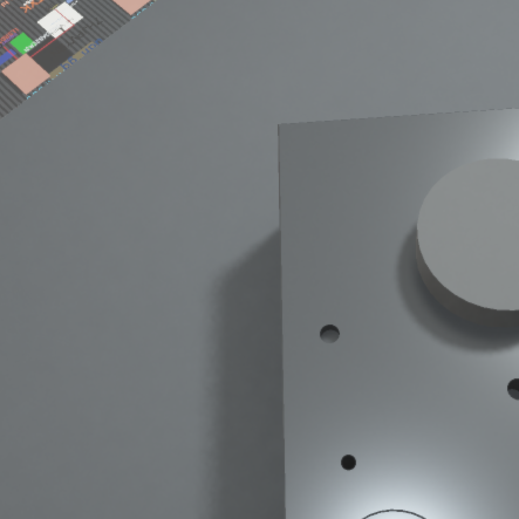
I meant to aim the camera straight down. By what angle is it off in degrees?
26
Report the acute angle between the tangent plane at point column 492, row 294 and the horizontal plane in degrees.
0
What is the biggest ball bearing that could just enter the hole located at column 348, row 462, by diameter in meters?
0.004
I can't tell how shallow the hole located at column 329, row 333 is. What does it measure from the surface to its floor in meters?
0.005
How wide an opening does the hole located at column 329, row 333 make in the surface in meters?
0.006
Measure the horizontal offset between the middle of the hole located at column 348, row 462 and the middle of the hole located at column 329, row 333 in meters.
0.038
